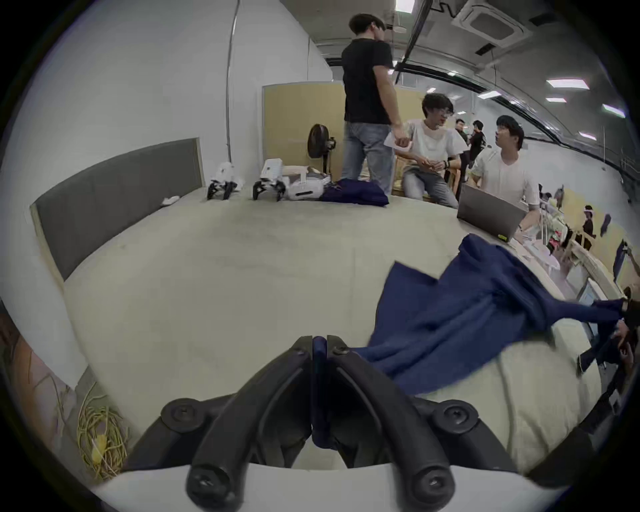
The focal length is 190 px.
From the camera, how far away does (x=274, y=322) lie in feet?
0.970

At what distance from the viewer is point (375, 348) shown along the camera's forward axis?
22.7 centimetres

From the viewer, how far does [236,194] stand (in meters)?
0.964

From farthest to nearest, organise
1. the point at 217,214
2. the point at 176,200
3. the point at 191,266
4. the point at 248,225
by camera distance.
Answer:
the point at 176,200
the point at 217,214
the point at 248,225
the point at 191,266

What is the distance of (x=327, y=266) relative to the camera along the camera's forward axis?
42.4 cm

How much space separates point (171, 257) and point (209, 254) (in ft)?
0.438

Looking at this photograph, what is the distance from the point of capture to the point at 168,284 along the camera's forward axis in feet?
1.147

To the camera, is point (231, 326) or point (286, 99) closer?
point (231, 326)

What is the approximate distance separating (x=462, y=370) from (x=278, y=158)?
2174 mm

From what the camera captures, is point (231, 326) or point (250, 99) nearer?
point (231, 326)

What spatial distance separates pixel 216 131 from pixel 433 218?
5.516 feet

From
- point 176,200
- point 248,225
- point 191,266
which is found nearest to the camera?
point 191,266

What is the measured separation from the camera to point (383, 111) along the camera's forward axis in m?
0.829

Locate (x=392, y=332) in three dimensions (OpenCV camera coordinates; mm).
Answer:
(115, 120, 273)

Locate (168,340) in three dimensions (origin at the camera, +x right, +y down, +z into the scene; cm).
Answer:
(-26.1, 14.5, 23.7)

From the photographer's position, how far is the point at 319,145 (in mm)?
1622

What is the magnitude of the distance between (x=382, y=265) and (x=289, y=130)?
194.2 cm

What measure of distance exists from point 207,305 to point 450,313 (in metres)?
0.449

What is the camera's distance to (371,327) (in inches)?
11.41

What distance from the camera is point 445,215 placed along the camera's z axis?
783 mm

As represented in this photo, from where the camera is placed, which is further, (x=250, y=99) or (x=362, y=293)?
(x=250, y=99)

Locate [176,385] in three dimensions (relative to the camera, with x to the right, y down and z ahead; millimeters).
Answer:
(-209, 187, 179)

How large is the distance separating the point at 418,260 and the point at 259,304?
395 millimetres
